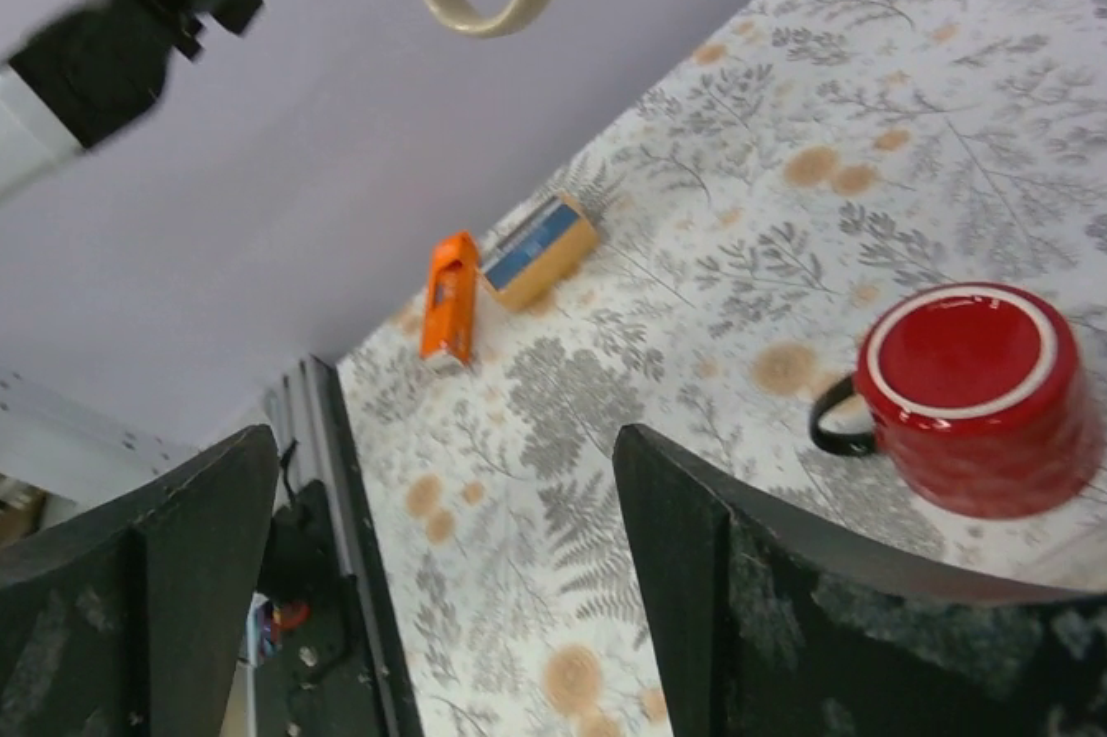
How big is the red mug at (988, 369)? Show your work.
Actual size ≈ 10.8 cm
Edges: (926, 498), (1026, 292)
Size in pixels = sqrt((1026 - 926)^2 + (498 - 292)^2) = 229 px
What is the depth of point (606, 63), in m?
0.765
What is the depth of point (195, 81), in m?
0.672
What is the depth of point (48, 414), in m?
0.477
